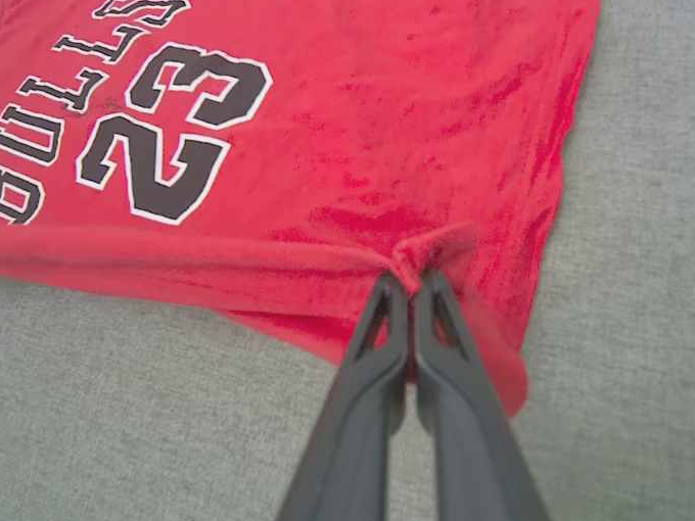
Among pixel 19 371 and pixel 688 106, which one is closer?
pixel 688 106

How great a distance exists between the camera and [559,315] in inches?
6.29

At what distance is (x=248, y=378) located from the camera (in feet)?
0.611

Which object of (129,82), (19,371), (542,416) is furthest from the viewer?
(129,82)

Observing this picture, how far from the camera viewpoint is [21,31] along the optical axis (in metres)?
0.330

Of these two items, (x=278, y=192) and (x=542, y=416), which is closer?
(x=542, y=416)

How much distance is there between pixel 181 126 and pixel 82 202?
0.057m

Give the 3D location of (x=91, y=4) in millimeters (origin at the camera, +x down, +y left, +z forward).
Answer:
(-158, 157, 321)

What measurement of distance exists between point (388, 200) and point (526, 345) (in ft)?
0.241

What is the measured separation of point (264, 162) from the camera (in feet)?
0.716

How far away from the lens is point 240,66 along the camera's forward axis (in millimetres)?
250

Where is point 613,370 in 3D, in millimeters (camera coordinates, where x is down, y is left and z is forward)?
(35, -84, 149)

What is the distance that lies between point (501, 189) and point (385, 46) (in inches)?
3.71

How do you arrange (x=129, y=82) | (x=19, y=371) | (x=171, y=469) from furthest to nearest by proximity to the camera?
(x=129, y=82), (x=19, y=371), (x=171, y=469)

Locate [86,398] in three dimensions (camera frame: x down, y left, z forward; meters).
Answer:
(0.054, 0.102, 0.207)

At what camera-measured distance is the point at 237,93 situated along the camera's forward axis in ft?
0.792

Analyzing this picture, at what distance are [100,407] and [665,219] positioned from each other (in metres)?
0.221

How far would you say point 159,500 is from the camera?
18.3cm

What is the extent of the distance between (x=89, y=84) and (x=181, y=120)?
0.075 metres

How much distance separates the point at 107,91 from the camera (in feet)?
0.892

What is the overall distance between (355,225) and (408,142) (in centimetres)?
4.2

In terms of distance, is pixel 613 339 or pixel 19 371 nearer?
pixel 613 339

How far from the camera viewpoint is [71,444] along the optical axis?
203mm
